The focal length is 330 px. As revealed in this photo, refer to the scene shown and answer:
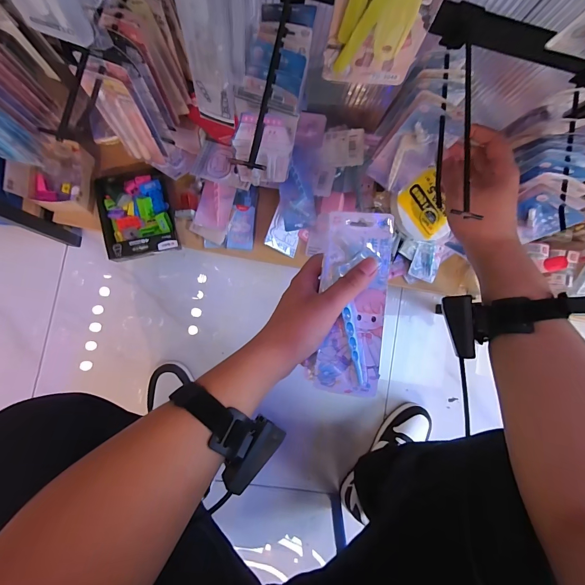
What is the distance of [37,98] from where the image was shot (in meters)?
0.442

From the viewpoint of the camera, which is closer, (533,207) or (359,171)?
(533,207)

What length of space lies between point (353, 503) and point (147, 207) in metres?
0.737

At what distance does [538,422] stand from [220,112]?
395mm

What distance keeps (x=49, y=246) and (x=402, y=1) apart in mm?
821

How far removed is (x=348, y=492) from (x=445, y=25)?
0.829 metres

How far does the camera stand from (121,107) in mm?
377

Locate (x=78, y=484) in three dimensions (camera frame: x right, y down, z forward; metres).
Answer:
(-0.145, 0.130, 0.222)

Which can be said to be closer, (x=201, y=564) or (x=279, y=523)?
(x=201, y=564)

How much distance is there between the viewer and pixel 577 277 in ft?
2.318

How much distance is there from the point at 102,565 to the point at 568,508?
0.342m

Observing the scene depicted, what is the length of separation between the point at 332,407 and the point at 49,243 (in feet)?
2.431

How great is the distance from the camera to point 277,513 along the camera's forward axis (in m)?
0.751

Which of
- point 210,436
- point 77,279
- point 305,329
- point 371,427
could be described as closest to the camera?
point 210,436

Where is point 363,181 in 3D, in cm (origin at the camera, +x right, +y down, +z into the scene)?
(14.9, -23.6, 69.4)

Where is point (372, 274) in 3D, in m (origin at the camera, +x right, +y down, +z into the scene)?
(0.074, -0.016, 0.304)

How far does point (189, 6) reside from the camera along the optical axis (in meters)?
0.200

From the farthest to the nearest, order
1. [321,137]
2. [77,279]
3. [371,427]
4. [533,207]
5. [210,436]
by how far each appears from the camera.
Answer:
[371,427] → [77,279] → [321,137] → [533,207] → [210,436]

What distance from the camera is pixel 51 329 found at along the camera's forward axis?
0.716 meters

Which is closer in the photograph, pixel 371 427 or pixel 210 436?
pixel 210 436

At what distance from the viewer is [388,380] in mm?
824

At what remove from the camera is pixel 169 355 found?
74.8cm

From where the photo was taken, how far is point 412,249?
69.5 cm
